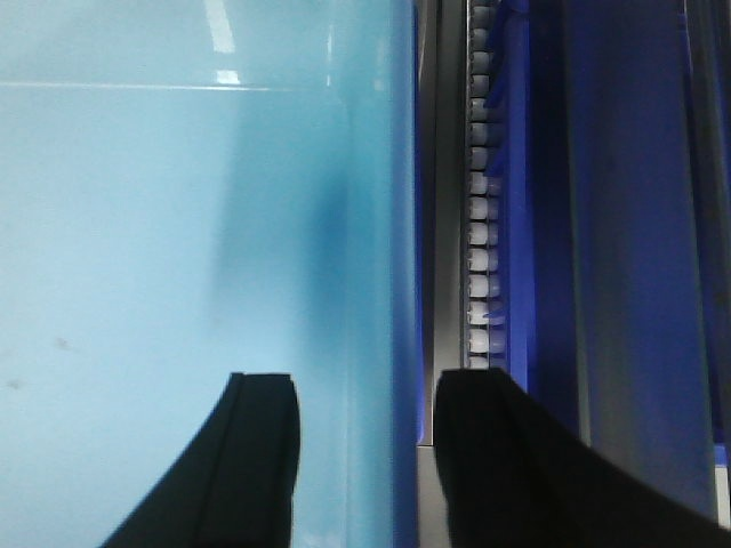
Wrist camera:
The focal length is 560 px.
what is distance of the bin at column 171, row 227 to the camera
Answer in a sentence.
The z-distance from the camera to the bin at column 171, row 227 is 20 centimeters.
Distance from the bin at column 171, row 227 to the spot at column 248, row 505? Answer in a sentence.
The spot at column 248, row 505 and the bin at column 171, row 227 are 14 centimeters apart.
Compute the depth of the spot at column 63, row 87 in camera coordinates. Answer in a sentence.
In this image, the depth of the spot at column 63, row 87 is roughly 22 centimeters.
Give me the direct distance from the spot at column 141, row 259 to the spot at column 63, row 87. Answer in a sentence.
The Euclidean distance from the spot at column 141, row 259 to the spot at column 63, row 87 measures 8 centimeters.
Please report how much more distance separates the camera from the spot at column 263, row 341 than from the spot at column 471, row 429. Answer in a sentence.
In this image, the spot at column 263, row 341 is behind the spot at column 471, row 429 by roughly 11 centimeters.
